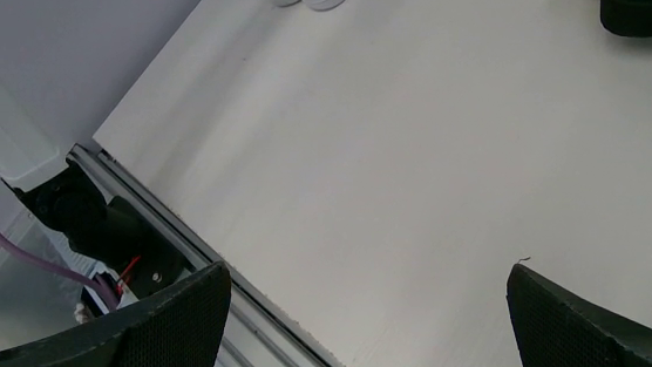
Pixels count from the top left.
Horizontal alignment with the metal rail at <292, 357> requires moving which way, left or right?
left
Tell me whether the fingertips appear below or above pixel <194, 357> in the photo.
above
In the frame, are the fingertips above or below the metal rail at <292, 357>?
above
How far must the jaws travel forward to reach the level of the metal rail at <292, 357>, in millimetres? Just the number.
86
